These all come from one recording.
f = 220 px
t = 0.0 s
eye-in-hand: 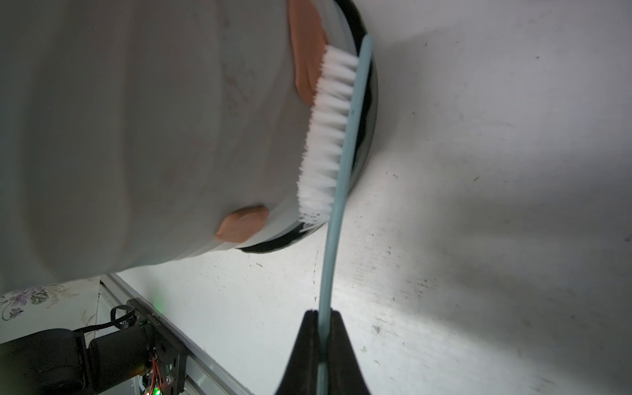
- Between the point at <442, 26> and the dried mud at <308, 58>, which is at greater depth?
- The point at <442, 26>
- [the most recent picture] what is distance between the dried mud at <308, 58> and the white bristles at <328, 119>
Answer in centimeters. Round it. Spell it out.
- Two centimetres
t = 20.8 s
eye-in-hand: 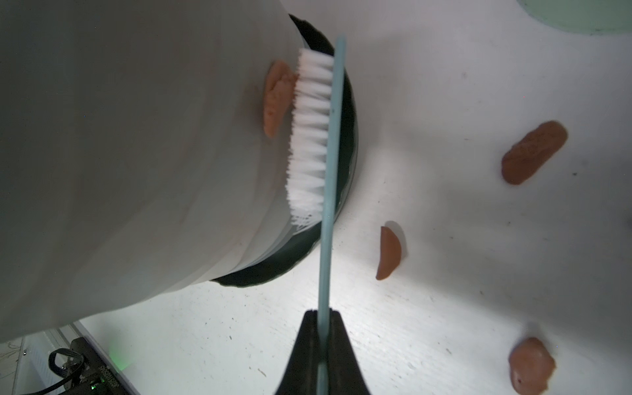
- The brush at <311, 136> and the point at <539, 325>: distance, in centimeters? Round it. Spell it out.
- Sixteen centimetres
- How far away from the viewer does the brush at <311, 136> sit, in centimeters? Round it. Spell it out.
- Nine centimetres
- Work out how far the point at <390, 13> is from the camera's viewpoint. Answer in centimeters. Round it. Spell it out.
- Seventeen centimetres
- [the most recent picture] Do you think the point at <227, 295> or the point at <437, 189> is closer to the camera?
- The point at <437, 189>
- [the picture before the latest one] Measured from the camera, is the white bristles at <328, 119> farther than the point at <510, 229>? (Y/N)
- N
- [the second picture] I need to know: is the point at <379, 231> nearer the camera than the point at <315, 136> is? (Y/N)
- N
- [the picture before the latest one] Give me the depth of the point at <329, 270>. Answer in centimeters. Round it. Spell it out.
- Eight centimetres
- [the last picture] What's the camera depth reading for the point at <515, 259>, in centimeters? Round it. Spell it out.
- Thirteen centimetres
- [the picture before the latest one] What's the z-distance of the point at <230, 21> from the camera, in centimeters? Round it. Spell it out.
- Six centimetres
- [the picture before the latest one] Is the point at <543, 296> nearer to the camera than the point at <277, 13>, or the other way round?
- The point at <277, 13>
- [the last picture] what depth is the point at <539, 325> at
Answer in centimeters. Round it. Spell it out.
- Twelve centimetres
